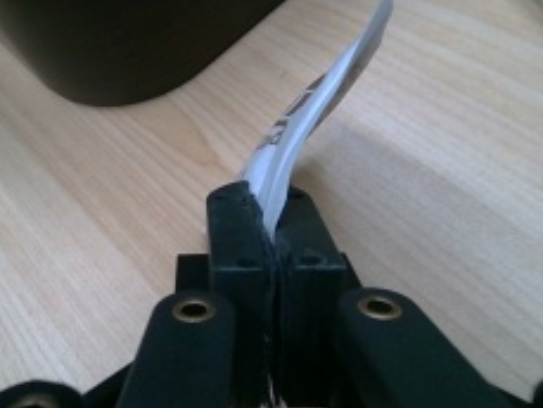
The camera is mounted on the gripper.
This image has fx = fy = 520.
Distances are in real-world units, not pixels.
Determine the distance from pixel (110, 171) to pixel (501, 328).
117 mm
Pixel (368, 361) is how far from the camera?
62 mm
Can you tell how far pixel (29, 290) is from the camera?
147 mm
From where the camera stands, is pixel (257, 340) or pixel (508, 243) closer?
pixel (257, 340)
Find the distance between pixel (110, 171) and the camera.
162 mm
From the viewpoint of this shot, is pixel (468, 193) under 98 mm away? (yes/no)
no
